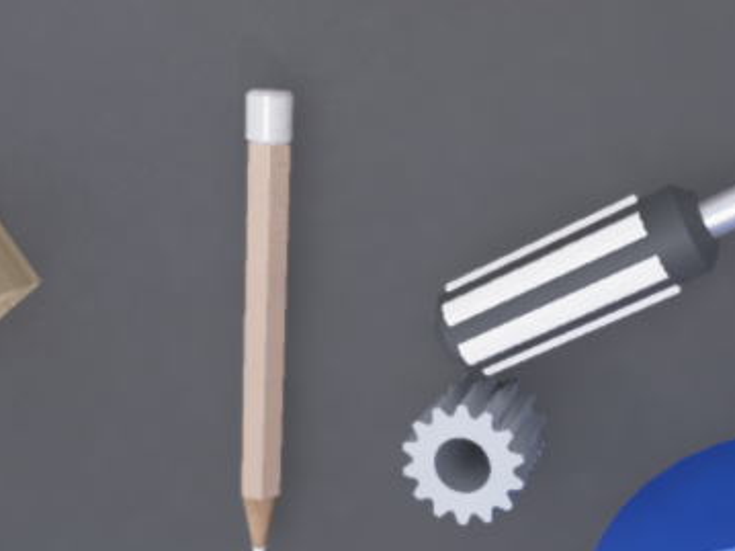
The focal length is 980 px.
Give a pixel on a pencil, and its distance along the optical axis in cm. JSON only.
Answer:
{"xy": [265, 304], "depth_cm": 22.0}

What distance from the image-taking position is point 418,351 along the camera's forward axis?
8.63 inches

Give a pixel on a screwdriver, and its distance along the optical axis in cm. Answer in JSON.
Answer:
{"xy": [619, 261], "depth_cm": 17.9}

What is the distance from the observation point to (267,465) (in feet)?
0.755

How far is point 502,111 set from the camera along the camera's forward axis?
7.91 inches

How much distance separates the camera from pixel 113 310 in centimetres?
24.6

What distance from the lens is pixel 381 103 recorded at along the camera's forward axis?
21.0 cm

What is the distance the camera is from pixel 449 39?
0.202m

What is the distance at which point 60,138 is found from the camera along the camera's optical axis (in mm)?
241

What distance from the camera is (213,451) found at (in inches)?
9.64

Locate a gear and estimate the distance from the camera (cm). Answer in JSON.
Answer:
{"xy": [463, 459], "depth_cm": 21.0}

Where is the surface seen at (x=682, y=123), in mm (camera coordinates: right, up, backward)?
(62, 30, -188)
